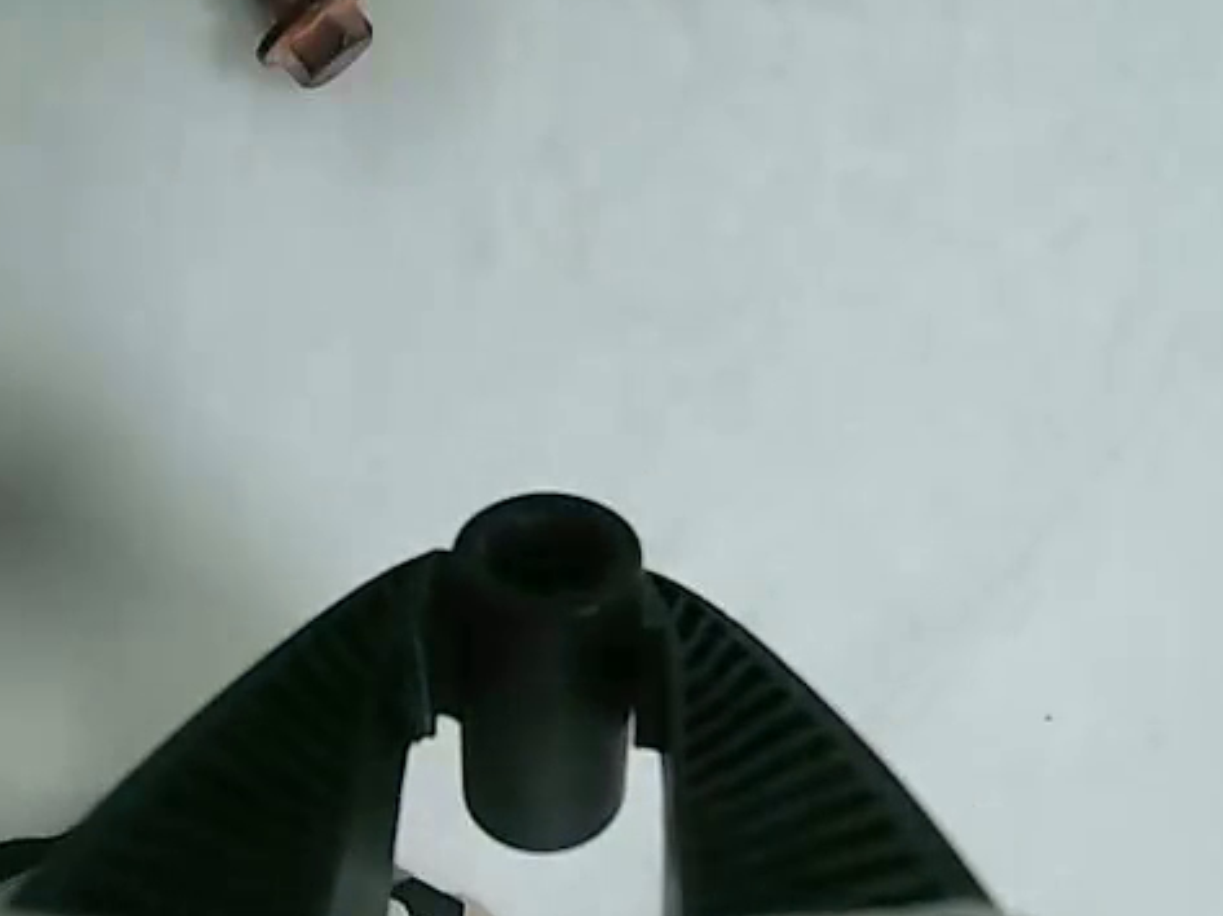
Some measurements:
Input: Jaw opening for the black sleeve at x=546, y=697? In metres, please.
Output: 0.020 metres
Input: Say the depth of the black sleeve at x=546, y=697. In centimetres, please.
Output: 12.3 centimetres
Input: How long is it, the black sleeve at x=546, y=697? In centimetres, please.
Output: 4.3 centimetres
